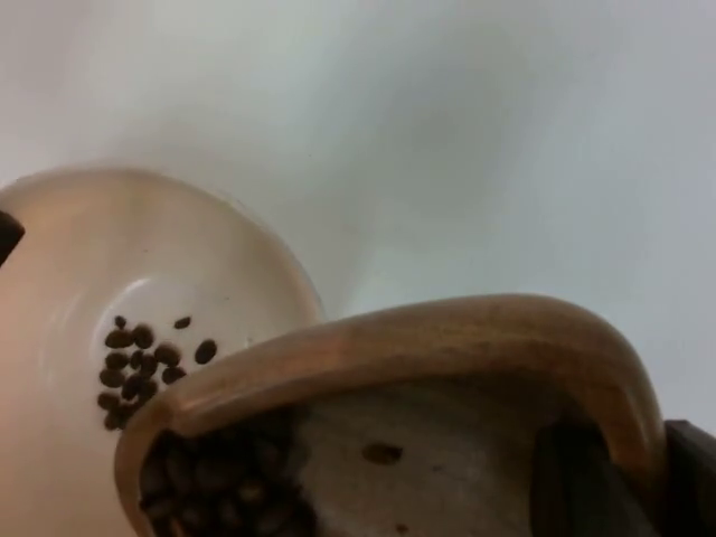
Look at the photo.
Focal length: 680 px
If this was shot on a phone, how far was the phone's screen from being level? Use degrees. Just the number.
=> 2
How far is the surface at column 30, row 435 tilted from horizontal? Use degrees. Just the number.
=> 39
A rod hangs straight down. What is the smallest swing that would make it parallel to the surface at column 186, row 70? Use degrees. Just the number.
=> 90
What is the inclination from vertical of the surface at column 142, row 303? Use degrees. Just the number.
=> 89
